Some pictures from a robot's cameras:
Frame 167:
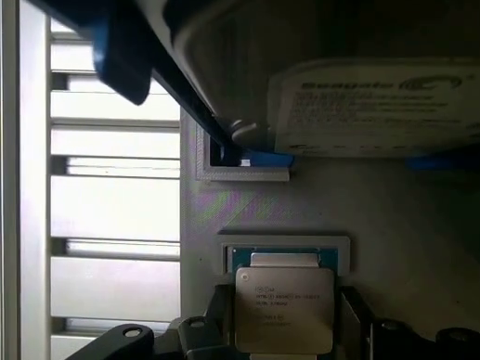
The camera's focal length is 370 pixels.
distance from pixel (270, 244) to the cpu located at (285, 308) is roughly 0.027 m
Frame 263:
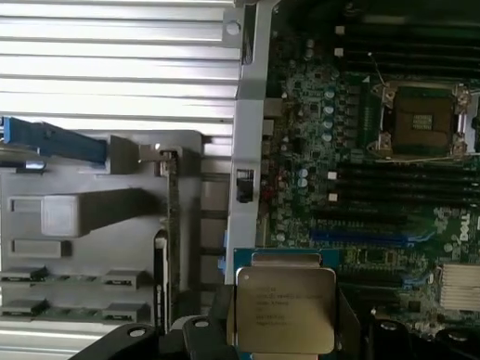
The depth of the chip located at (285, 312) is 0.135 m.
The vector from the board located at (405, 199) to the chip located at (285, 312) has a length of 0.259 m.
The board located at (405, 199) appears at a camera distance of 0.348 m.
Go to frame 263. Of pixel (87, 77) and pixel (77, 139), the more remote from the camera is pixel (87, 77).
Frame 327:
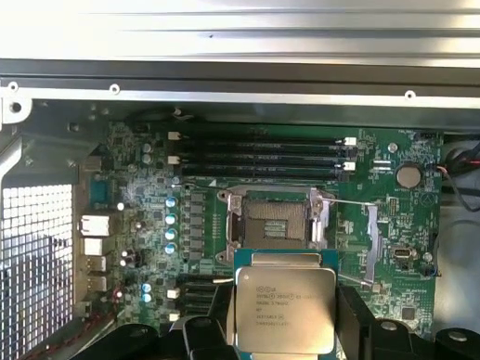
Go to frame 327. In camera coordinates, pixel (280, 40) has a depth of 0.338 m.
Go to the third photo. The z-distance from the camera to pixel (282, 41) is 0.337 m.
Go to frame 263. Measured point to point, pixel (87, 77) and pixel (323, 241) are 0.303 m apart.
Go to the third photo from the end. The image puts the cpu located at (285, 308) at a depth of 0.149 m.
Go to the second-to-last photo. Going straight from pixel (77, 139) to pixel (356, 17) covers 0.275 m.
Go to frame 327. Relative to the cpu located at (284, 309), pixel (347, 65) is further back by 0.028 m.
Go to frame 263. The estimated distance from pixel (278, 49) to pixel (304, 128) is 0.081 m.
